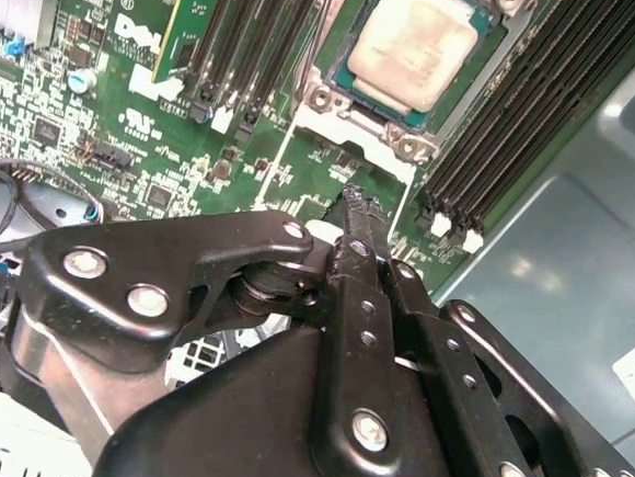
Are the camera and the spot at (204,217) separated by more than 20 cm? (Y/N)
N
Are the camera and the spot at (430,361) separated by more than 20 cm? (Y/N)
N
Are the camera and the spot at (450,95) separated by more than 30 cm? (Y/N)
N
Are the camera and the spot at (364,372) separated by more than 3.2 cm? (Y/N)
Y
Are the camera and the spot at (371,427) separated by more than 9 cm? (Y/N)
N
Are the camera and the spot at (241,31) separated by more than 40 cm? (Y/N)
N
Depth of the spot at (318,439) from the viewer in cm? A rough figure will do.
6 cm
What distance separates the spot at (371,427) from the spot at (430,361) in cm? A rough figure will do.
3 cm
